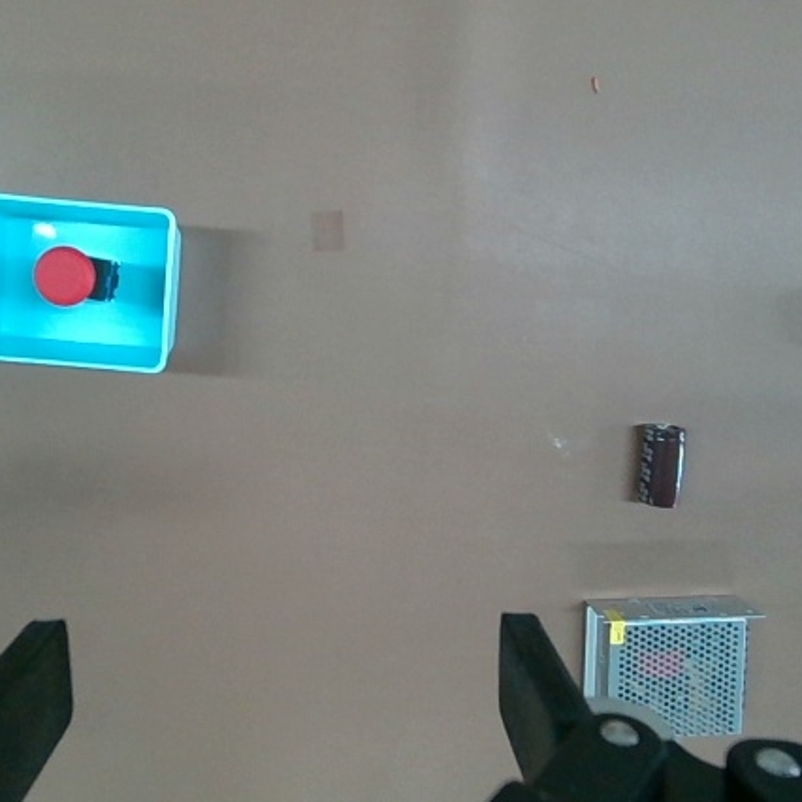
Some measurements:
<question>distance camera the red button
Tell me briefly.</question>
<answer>The red button lies at roughly 0.465 metres from the camera.</answer>
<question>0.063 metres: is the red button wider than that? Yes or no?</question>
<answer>no</answer>
